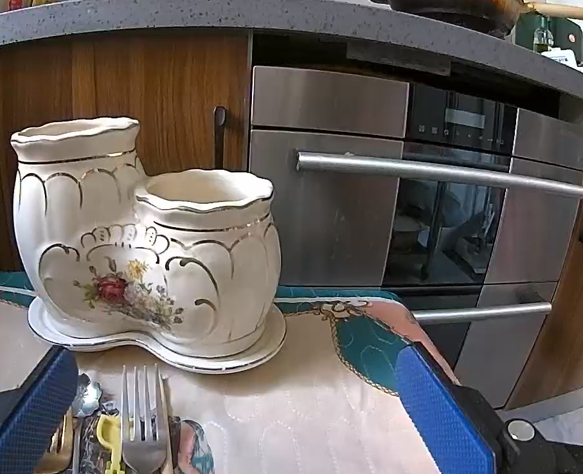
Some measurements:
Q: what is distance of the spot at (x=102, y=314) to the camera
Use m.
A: Depth: 0.223 metres.
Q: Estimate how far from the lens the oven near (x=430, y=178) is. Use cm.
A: Maybe 47.2 centimetres.
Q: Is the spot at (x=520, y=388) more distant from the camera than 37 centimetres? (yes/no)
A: Yes.
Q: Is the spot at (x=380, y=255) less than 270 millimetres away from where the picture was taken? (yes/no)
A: No.
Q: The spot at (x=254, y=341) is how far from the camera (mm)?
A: 242 millimetres.
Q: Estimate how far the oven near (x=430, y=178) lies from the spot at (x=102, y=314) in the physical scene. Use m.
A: I'd say 0.403 metres.
